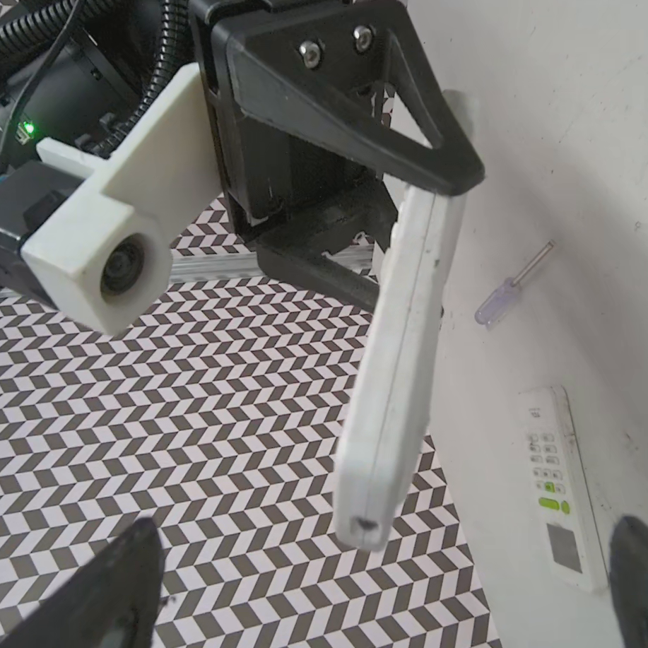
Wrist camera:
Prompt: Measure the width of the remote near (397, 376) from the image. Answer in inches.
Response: roughly 0.7 in

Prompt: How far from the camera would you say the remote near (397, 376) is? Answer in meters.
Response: roughly 0.114 m

